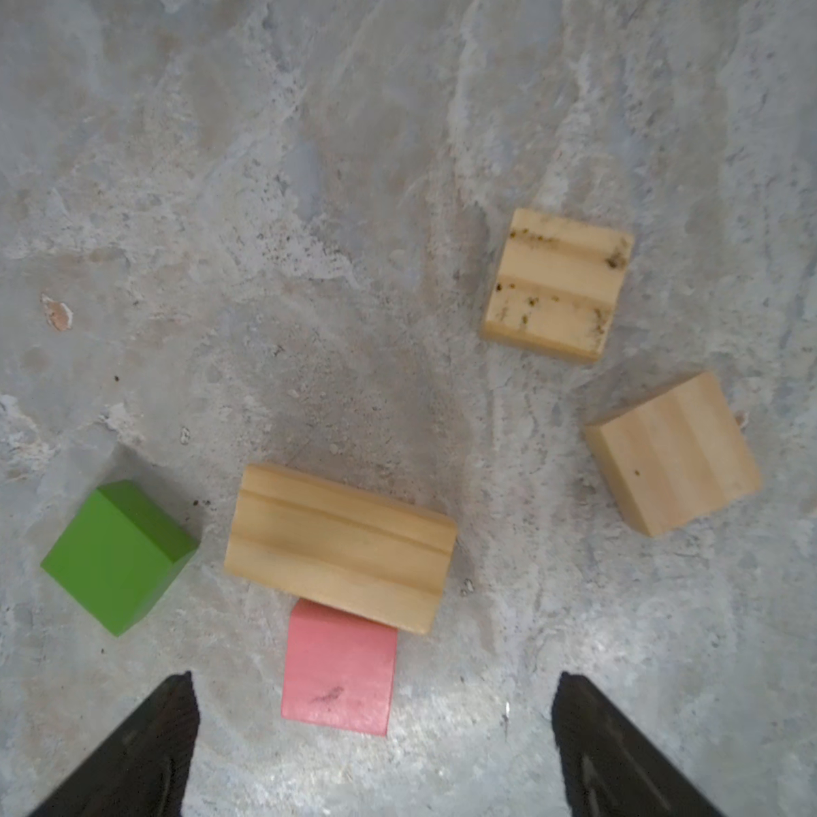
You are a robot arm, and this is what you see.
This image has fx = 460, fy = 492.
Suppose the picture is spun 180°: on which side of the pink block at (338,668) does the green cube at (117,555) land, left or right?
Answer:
right
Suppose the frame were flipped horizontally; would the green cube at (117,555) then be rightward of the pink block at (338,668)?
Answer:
yes
